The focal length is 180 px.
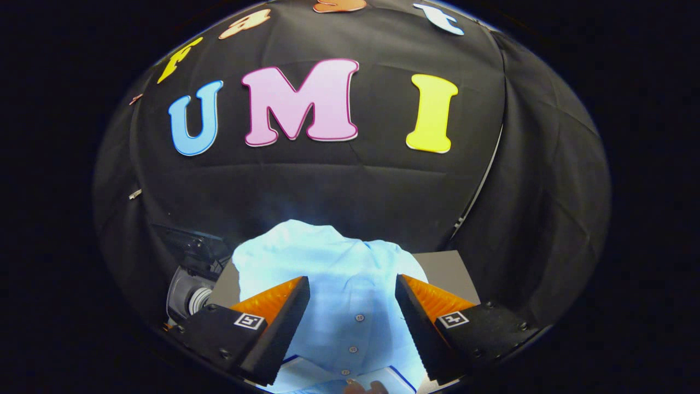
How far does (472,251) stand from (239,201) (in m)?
0.951

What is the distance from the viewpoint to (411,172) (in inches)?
21.09

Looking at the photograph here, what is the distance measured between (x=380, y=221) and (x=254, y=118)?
1.939 ft

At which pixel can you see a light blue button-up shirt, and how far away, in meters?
(333, 268), 0.212 meters

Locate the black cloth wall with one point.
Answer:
[328, 186]

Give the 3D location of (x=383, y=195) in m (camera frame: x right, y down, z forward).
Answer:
(0.093, -0.033, 0.586)

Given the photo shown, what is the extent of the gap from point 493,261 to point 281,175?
0.836 meters

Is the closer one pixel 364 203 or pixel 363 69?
pixel 363 69

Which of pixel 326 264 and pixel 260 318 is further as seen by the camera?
pixel 326 264

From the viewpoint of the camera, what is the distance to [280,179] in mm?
547

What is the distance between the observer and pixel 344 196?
23.13 inches

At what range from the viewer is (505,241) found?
0.447m

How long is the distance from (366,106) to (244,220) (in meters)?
0.655

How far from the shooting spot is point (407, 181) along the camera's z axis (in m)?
0.555

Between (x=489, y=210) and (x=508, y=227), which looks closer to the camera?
(x=508, y=227)

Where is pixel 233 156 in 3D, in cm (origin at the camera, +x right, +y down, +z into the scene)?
(-40.8, -18.4, 48.4)

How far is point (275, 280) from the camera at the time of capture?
189mm

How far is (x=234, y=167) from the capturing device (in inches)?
19.94

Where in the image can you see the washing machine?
(192, 293)

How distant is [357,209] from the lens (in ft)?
2.032
